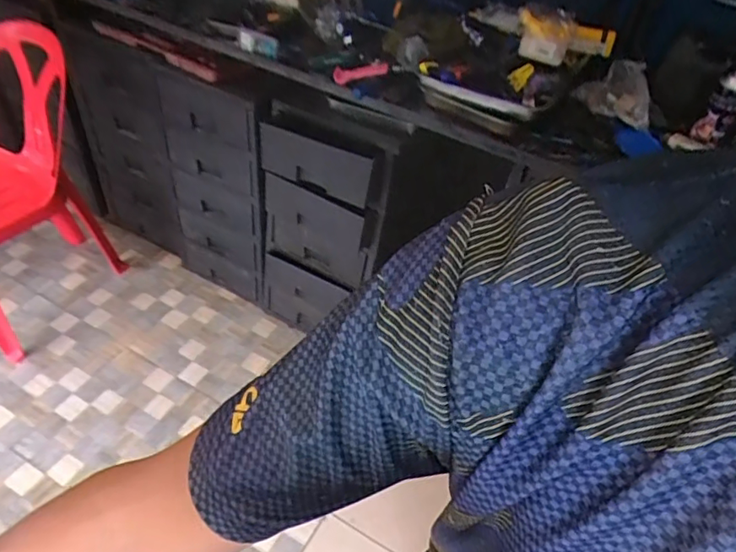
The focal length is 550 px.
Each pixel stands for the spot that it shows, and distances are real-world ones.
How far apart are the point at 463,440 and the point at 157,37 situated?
149.5 centimetres

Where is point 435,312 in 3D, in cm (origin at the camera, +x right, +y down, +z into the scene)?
(2.7, 1.5, 22.0)

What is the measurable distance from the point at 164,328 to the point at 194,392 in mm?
258

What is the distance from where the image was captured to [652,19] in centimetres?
115.6

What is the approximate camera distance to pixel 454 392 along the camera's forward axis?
220mm

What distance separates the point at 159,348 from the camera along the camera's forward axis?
1696 mm

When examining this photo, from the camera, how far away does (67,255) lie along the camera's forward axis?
1.97 metres

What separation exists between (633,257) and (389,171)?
1.04 meters

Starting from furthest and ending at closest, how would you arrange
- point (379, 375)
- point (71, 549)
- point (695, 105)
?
point (695, 105) → point (71, 549) → point (379, 375)

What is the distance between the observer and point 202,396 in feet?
5.34

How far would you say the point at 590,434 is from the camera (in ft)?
0.65

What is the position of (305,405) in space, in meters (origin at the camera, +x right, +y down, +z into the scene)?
(-0.030, 0.063, 0.268)

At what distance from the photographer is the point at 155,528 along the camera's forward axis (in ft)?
0.97

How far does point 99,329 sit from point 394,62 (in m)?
1.24

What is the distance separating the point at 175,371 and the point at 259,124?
2.604ft

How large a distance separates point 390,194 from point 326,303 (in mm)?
556

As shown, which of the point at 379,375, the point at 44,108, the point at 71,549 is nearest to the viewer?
the point at 379,375

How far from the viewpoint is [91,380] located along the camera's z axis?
160.4 cm

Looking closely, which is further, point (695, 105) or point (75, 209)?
point (75, 209)

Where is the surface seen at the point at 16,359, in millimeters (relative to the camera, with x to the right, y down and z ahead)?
(-1026, 243, 1614)

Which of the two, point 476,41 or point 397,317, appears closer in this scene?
point 397,317

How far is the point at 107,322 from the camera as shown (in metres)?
1.79

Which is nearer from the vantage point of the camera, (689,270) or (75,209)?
(689,270)
